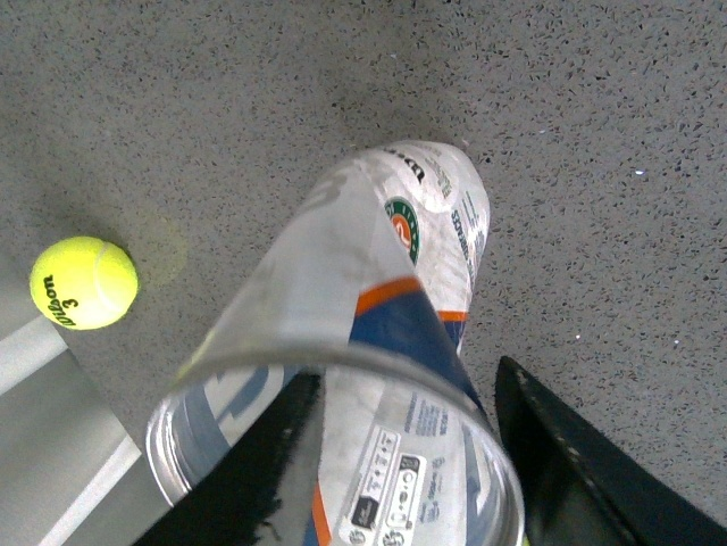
How much more must the gripper move forward for its fingers to be level with the can seen at 357,298?

7 mm

How far left or right of the fingertips is the can seen at 357,298?

10 mm left

How much do I need to move up or down, in my own frame, to center the gripper on the can seen at 357,298?

16 mm up

